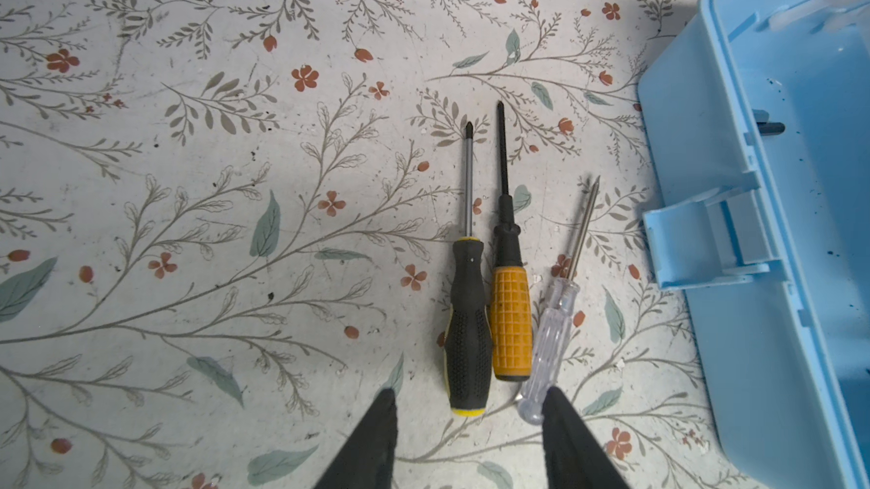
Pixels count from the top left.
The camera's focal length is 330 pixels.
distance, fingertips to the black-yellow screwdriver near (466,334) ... 0.07m.
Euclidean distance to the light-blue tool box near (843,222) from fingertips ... 0.32m.
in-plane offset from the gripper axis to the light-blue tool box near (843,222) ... Right by 0.28m, then down by 0.02m.
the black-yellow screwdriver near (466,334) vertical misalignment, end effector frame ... Down by 0.03m.
